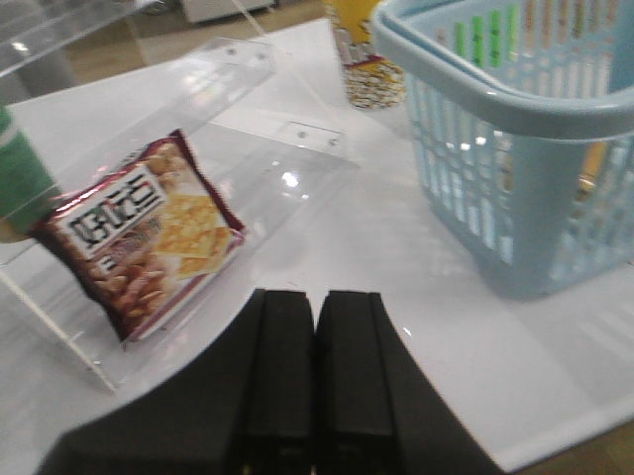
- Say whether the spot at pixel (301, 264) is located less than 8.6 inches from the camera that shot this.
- No
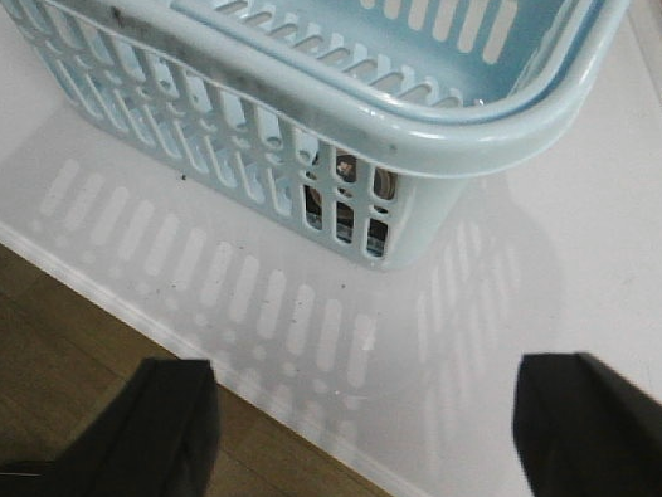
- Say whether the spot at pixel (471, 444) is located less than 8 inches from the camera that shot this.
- No
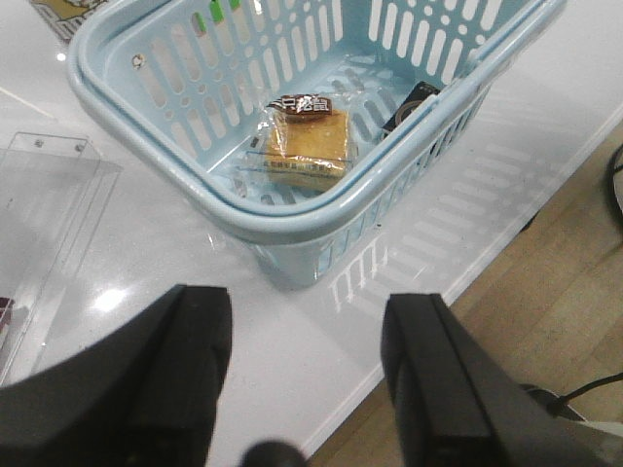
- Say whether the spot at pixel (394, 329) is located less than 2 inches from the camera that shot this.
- No
